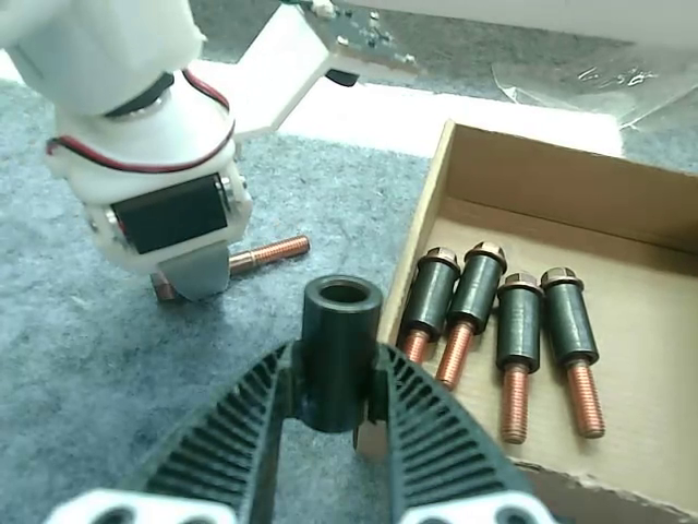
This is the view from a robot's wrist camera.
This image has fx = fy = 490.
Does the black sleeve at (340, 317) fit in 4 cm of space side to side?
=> yes
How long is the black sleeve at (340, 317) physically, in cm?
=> roughly 4.0 cm
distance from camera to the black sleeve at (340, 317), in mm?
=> roughly 115 mm
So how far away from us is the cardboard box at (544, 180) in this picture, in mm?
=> roughly 252 mm
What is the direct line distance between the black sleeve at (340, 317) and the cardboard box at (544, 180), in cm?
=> roughly 17.8 cm
